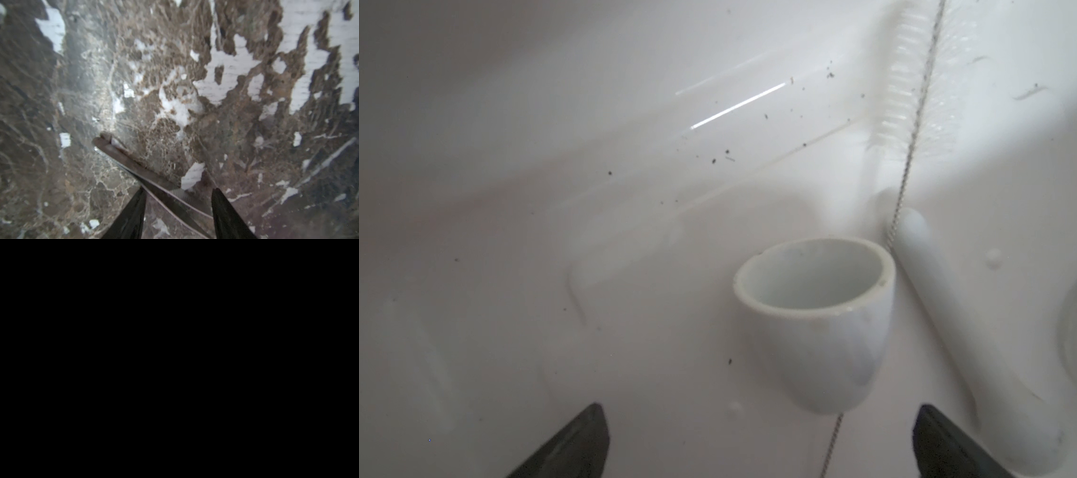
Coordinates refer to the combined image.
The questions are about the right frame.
The side of the gripper that the white pestle located at 968,351 is on is the right.
The along-axis distance from the fingertips to the white pestle located at 968,351 works out to 2.5 cm.
